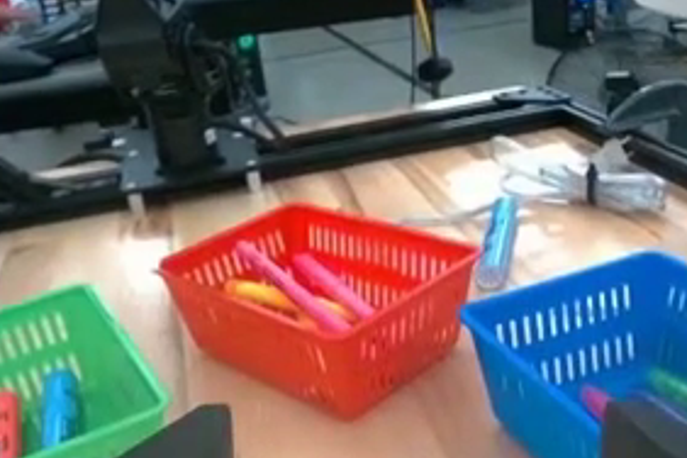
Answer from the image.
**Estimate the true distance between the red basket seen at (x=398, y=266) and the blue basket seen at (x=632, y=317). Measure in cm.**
13 centimetres.

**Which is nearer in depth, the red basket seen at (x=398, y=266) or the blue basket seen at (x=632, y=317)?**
The blue basket.

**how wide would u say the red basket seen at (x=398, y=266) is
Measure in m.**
0.17 metres.

